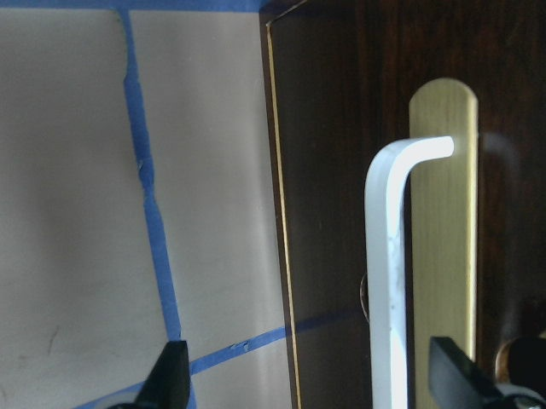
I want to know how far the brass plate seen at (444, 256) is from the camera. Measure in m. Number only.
0.159
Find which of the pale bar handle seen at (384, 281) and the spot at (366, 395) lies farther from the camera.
spot at (366, 395)
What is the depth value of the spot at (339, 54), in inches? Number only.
8.2
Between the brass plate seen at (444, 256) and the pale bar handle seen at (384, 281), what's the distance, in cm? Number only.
2.6
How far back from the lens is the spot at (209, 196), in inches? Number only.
10.9
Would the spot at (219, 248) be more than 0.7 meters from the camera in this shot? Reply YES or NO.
NO
